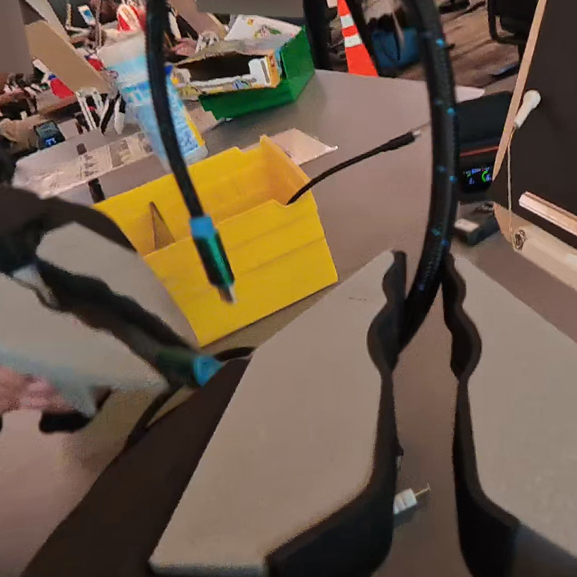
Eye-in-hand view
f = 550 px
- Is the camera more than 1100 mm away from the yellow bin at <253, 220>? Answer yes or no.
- no
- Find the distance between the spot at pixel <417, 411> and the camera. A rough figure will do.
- Looks like 352 mm.
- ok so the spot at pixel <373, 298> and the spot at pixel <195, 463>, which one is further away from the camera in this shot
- Looks like the spot at pixel <373, 298>.
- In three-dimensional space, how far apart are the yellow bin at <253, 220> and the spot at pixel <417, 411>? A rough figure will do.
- It comes to 216 mm.
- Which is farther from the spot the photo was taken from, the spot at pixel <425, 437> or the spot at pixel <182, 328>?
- The spot at pixel <425, 437>, by depth.
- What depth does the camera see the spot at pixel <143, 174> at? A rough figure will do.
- Roughly 1165 mm from the viewpoint.
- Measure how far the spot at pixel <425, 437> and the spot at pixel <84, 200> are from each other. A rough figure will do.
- Just about 973 mm.
